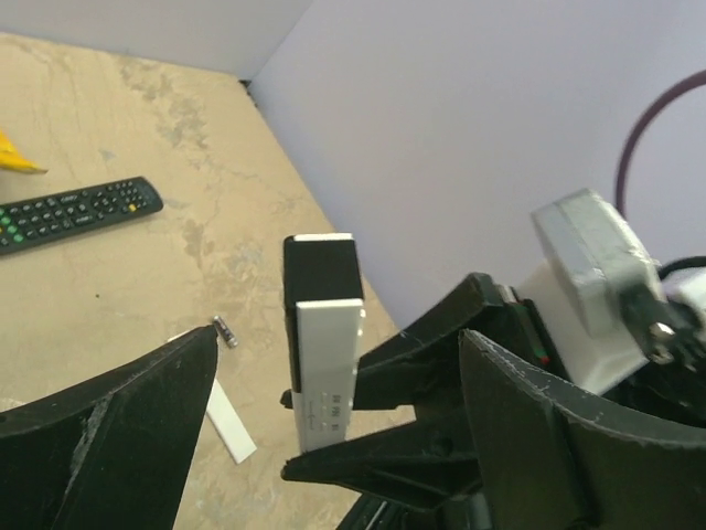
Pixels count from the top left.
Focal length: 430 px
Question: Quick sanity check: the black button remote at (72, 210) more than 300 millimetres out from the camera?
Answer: yes

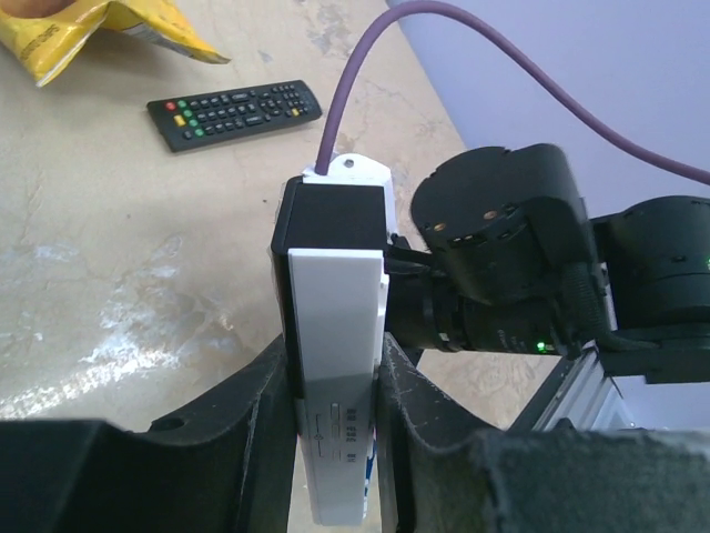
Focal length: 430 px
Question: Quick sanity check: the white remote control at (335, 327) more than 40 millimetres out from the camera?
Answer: yes

